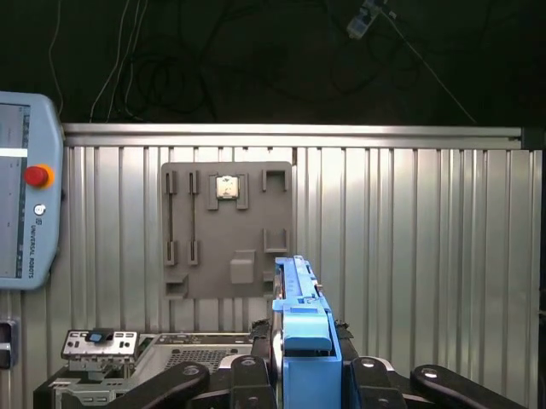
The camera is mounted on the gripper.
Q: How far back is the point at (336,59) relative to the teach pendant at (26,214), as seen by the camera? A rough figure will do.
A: The point at (336,59) is farther by 87 centimetres.
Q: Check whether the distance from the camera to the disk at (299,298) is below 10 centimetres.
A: nope
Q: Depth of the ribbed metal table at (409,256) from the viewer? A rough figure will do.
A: The ribbed metal table at (409,256) sits about 56 centimetres away.
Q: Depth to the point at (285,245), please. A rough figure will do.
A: It's roughly 52 centimetres from the lens.
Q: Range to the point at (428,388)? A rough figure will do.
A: Depth: 10 centimetres.
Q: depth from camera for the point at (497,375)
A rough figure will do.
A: That's 57 centimetres.
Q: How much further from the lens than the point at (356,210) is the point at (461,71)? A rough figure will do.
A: The gap is 85 centimetres.
